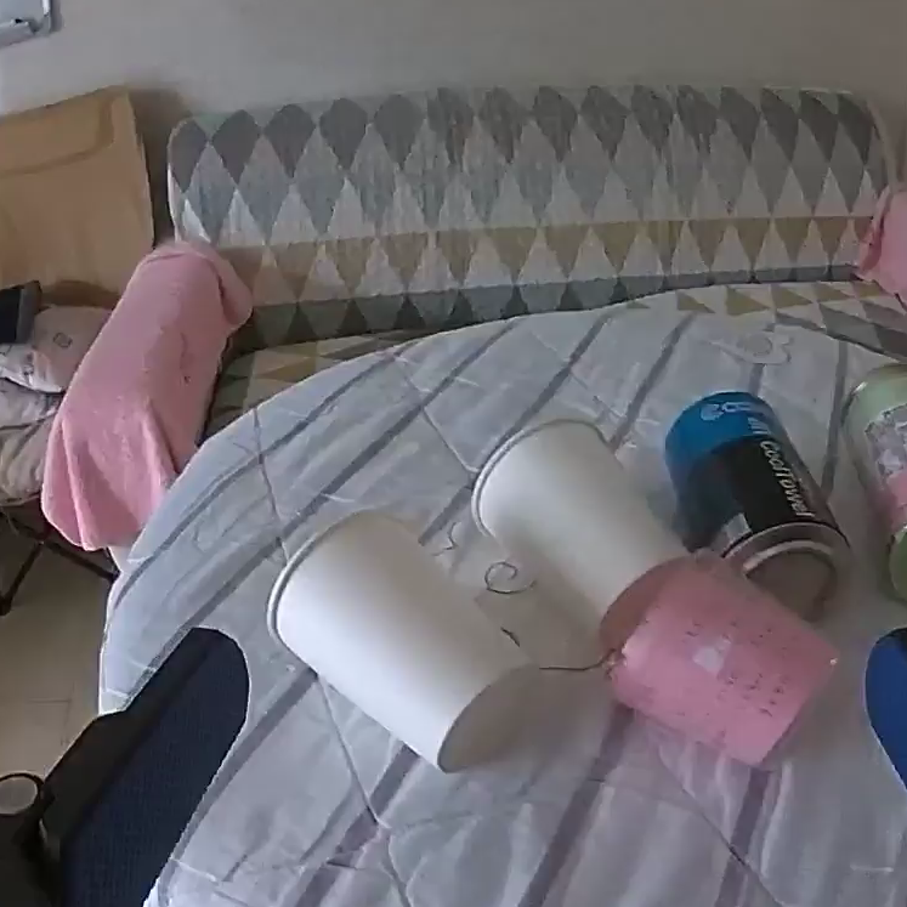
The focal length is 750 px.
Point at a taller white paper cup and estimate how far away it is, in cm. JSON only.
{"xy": [362, 602], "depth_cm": 25.4}
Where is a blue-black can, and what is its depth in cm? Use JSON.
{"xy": [753, 503], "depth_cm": 30.5}
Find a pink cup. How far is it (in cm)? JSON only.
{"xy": [713, 662], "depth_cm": 24.0}
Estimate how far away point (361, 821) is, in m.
0.233
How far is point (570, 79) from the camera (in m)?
1.510
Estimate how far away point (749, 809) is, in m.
0.238
